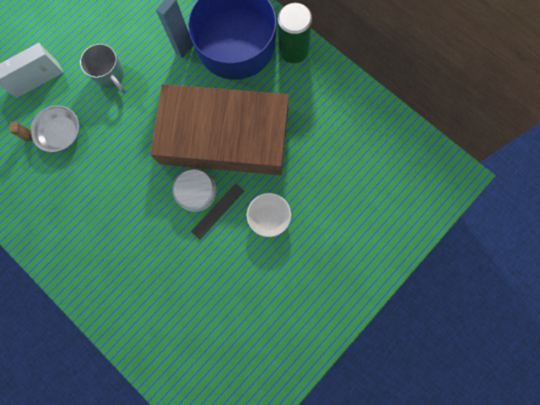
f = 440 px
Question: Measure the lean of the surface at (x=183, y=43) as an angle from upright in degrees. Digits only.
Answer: 0

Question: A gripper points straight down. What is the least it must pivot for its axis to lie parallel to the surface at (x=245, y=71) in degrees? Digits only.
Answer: 3

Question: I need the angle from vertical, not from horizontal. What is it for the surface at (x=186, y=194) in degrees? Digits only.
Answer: 90

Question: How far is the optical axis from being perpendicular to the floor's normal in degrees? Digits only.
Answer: 78

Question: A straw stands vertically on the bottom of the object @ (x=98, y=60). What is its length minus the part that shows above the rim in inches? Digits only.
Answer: 2.3

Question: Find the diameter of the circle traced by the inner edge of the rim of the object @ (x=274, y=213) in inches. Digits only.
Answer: 3.2

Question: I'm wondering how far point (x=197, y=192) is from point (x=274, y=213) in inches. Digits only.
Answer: 6.3

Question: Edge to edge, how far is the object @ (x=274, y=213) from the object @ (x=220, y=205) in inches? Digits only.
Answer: 1.6

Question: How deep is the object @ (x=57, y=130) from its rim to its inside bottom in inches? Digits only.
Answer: 0.8

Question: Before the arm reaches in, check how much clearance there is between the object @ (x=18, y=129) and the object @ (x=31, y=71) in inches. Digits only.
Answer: 3.4

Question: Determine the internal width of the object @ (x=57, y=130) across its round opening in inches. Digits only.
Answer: 3.9

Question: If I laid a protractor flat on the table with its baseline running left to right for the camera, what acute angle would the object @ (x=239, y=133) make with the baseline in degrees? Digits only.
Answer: 6

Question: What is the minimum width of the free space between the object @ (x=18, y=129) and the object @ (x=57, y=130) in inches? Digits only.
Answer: 0.4

